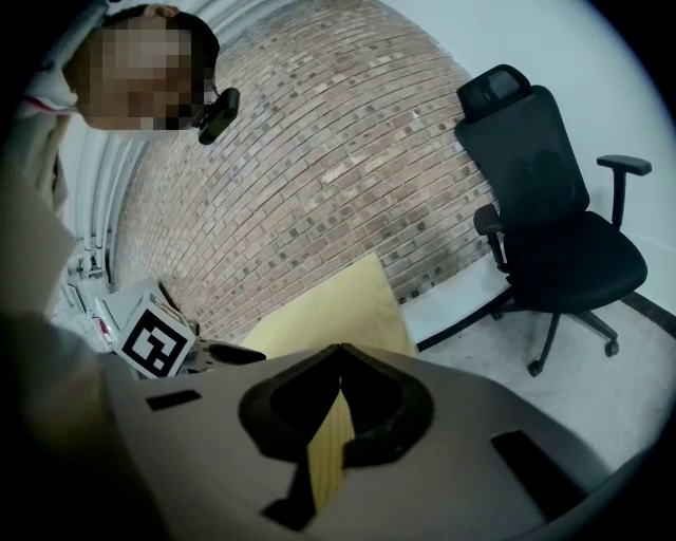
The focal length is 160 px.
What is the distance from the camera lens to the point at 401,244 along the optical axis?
2.376ft

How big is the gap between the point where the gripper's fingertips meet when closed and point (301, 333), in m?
0.25

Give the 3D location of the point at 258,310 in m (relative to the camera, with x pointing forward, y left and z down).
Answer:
(0.921, 0.515, 0.295)

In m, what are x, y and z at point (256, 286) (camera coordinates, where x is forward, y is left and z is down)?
(0.871, 0.493, 0.138)

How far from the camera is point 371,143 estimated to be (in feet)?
1.98

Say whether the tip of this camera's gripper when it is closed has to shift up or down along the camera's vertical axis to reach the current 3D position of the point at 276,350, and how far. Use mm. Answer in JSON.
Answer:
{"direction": "down", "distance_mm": 138}

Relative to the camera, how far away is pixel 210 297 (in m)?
0.94

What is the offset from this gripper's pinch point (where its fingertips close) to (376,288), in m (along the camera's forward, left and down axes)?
(0.193, -0.078, -0.004)

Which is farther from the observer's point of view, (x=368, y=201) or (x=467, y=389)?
(x=368, y=201)

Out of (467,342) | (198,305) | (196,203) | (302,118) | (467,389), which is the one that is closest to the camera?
(467,389)

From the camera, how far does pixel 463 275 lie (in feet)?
2.36

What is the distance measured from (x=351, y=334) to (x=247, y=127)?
1.03 metres

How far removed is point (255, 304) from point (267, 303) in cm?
9.7

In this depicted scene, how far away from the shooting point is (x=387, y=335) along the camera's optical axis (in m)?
0.18

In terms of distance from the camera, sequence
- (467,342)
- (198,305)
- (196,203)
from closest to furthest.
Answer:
(467,342)
(196,203)
(198,305)

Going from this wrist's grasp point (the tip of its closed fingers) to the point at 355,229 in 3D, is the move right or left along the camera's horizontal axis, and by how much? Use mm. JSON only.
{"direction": "right", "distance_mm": 80}

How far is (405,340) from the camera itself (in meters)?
0.15

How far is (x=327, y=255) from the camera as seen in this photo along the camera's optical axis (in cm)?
77.5

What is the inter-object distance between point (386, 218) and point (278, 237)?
1.748 ft

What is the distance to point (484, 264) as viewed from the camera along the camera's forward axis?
0.68 meters

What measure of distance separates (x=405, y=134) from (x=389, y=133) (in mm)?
73

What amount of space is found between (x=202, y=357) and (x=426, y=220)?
0.84 meters

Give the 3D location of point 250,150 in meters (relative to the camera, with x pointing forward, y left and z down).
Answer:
(0.646, 0.451, -0.574)

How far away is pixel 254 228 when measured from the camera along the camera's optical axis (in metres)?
0.77

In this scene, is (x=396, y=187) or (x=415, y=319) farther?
(x=415, y=319)

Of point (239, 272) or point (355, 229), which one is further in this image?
point (239, 272)

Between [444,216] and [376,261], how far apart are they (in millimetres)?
499
